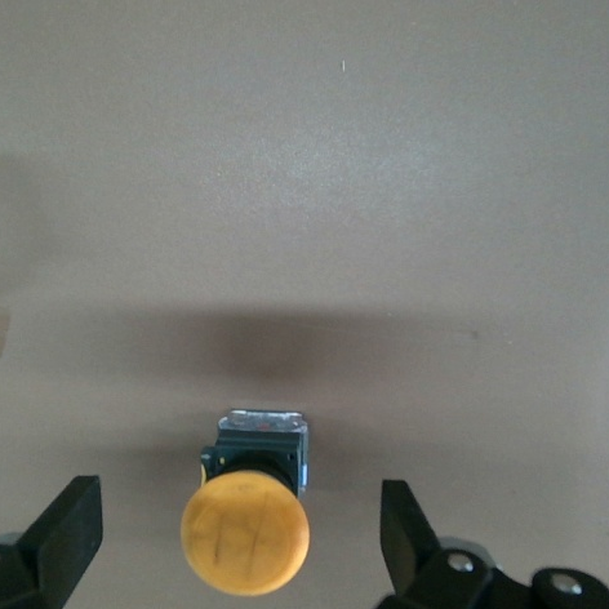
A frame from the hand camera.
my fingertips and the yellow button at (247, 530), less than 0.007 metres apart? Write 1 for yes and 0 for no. 0
